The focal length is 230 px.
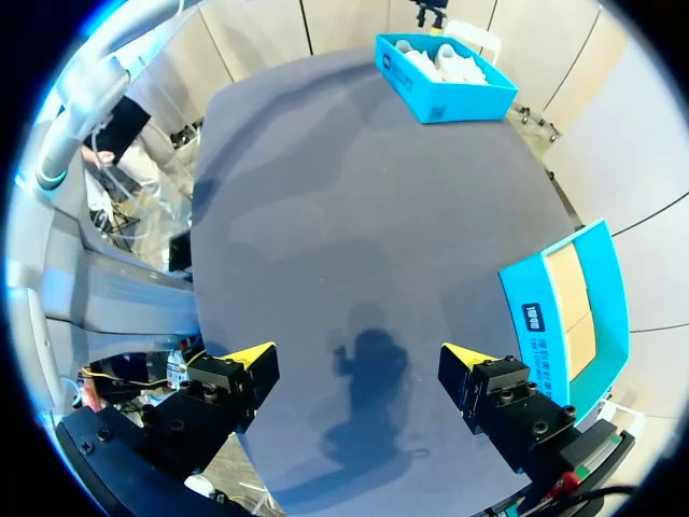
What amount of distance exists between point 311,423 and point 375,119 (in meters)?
0.715

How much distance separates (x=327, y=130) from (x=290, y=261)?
0.342 m

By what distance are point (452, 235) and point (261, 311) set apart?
407mm

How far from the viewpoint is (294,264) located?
42.4 centimetres

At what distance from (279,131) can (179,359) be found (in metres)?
1.081

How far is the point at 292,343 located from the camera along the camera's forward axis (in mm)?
391

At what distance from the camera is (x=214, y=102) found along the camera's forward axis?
23.02 inches

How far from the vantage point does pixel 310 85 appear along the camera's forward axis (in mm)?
555

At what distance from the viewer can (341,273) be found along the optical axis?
1.367 feet

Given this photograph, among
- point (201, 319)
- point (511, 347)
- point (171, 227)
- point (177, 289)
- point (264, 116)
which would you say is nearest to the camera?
point (511, 347)

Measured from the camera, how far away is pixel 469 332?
38.2 centimetres

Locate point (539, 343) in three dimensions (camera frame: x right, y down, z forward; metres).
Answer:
(0.328, 0.142, 0.297)

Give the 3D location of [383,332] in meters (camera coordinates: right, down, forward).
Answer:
(0.043, 0.120, 0.390)

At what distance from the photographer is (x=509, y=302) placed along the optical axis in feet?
1.261

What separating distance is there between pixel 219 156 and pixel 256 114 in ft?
0.585

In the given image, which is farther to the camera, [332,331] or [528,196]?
[528,196]

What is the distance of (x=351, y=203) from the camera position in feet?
1.467

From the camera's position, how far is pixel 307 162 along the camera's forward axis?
47.6 centimetres

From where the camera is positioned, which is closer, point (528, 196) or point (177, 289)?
point (528, 196)

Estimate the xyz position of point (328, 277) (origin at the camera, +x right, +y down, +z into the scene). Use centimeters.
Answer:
(-5.7, 2.3, 41.6)

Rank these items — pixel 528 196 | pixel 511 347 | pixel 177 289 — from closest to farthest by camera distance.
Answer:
pixel 511 347 < pixel 528 196 < pixel 177 289

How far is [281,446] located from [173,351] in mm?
877

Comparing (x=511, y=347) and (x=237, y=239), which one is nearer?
(x=511, y=347)
